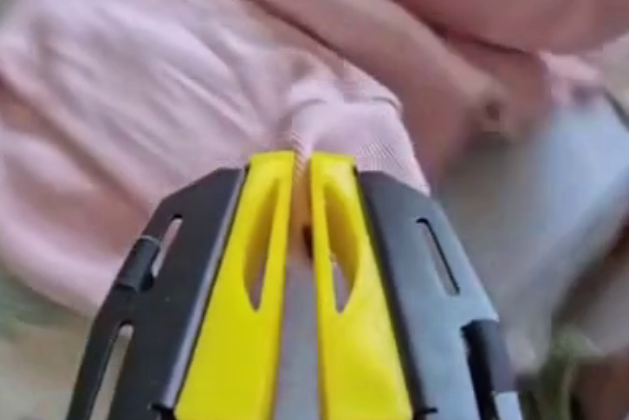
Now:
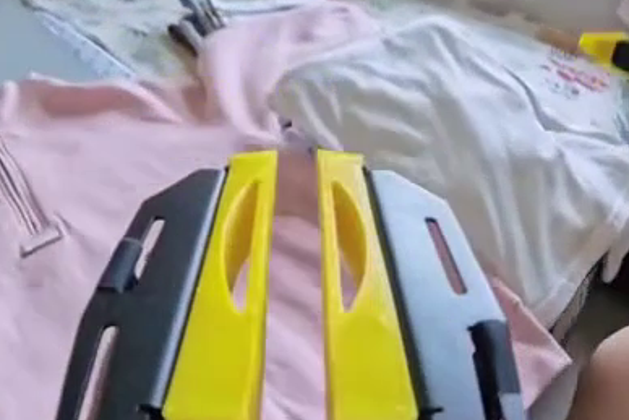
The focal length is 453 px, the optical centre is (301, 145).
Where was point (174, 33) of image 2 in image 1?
out of view
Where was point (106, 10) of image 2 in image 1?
out of view
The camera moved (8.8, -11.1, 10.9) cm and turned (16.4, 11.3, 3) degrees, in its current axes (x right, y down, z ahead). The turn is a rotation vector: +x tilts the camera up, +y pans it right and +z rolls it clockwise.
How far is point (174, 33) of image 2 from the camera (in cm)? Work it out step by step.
Match in image 1: out of view, so can't triangulate
Depth ~ 92.5 cm
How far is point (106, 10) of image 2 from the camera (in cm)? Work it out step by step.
Match in image 1: out of view, so can't triangulate
Depth ~ 109.7 cm
